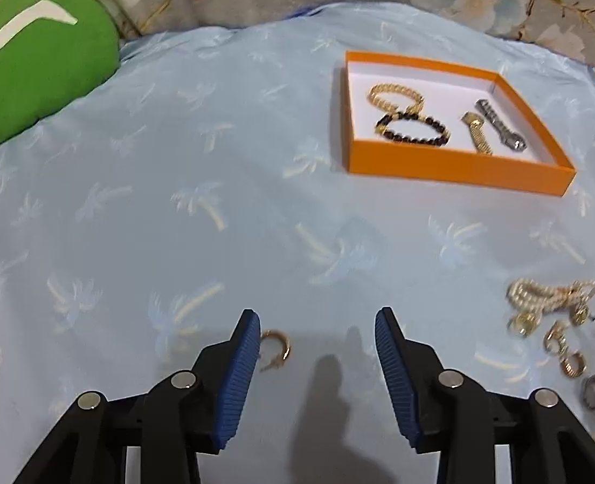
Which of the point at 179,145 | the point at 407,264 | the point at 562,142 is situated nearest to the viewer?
the point at 407,264

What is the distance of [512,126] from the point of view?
11.91 inches

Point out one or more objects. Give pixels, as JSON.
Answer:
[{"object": "gold hoop earring", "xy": [277, 347]}]

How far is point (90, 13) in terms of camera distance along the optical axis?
1.195 feet

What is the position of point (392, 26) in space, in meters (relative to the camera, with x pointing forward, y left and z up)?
(0.384, -0.130, 0.304)

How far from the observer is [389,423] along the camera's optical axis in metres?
0.13

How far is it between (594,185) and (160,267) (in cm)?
40.9

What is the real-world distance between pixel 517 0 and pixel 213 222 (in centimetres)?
58.3

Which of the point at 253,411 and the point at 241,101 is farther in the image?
the point at 241,101

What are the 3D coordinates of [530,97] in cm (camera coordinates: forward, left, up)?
(34.2, -31.9, 19.8)

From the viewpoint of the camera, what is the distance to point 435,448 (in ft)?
0.21

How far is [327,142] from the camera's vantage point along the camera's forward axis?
272 millimetres

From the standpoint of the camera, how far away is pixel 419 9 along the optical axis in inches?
16.06

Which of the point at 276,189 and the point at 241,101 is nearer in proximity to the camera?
the point at 276,189

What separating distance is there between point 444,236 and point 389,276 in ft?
0.18

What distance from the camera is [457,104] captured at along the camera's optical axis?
0.33 m

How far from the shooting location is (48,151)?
0.932 feet

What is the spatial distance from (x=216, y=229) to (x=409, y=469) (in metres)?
0.17
